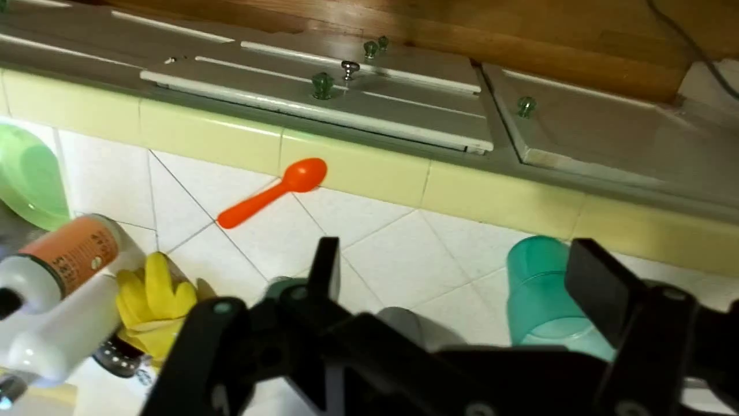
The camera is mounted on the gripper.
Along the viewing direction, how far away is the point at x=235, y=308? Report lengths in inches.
4.2in.
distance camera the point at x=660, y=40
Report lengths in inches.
44.4in.
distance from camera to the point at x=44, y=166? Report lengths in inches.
25.0in.
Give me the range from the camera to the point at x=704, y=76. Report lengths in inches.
42.6in.
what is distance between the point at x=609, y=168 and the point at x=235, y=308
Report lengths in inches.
20.3in.
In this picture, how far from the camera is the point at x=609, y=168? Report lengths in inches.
19.9in.
